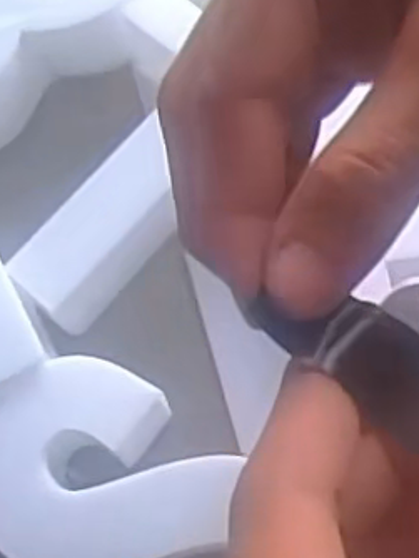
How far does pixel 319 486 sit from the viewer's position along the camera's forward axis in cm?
15.8

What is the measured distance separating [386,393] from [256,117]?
55 millimetres

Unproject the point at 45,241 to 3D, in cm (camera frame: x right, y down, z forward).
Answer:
(-5.2, -1.2, 31.7)

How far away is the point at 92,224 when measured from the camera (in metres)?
0.32

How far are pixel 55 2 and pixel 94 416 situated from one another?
143 mm

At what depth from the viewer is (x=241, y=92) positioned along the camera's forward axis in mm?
170

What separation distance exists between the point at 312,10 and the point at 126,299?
0.644 ft

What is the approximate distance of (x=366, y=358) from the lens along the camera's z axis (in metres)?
0.18

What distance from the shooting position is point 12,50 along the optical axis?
0.33 m

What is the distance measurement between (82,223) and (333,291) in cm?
16.5

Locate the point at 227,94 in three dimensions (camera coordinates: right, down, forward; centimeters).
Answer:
(0.3, -3.2, 17.0)

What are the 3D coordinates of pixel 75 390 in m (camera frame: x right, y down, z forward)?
(-0.040, 0.032, 0.302)

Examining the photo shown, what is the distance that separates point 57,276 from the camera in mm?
313

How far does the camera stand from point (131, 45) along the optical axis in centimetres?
35.9

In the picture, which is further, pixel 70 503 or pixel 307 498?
pixel 70 503

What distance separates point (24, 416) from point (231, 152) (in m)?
0.15

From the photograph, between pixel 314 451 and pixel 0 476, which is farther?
pixel 0 476

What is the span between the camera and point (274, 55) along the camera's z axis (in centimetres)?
16.8

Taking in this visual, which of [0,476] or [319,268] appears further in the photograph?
[0,476]

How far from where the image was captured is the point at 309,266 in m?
0.17

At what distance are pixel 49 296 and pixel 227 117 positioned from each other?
0.15m
